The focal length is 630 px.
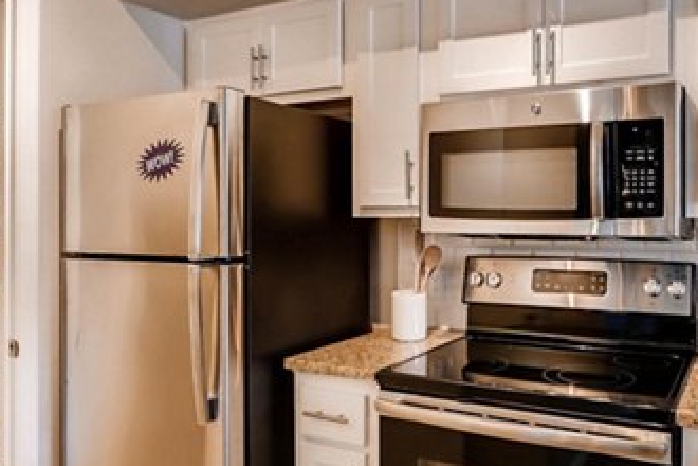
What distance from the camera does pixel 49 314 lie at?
7.36 ft

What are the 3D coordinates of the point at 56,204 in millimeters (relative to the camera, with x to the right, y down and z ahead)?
(-934, -101, 2249)

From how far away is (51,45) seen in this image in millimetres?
2219

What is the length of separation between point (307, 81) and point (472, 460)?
1.38 metres

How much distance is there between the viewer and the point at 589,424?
137 cm

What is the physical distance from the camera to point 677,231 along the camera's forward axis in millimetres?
1509

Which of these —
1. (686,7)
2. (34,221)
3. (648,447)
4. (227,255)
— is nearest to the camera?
(648,447)

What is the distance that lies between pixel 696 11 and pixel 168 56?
1933 mm

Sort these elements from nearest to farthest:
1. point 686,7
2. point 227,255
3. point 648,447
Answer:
point 648,447, point 686,7, point 227,255

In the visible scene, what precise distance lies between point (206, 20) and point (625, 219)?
1812mm

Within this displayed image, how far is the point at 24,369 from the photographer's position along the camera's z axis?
2.19 m

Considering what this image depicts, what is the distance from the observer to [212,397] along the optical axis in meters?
1.86

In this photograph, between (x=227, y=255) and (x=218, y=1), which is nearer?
(x=227, y=255)

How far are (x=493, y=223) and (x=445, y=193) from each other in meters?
0.18

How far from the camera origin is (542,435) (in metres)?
1.42

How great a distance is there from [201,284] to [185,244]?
128mm

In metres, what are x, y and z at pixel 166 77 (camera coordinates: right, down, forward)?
(-0.69, -0.61, 2.57)

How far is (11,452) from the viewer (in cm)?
217

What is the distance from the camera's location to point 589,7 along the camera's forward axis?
1.67 meters

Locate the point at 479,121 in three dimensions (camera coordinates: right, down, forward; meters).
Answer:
(0.38, -0.33, 1.79)

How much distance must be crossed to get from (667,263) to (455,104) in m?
0.79

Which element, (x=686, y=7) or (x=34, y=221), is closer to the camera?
(x=686, y=7)

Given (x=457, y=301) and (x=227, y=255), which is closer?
(x=227, y=255)
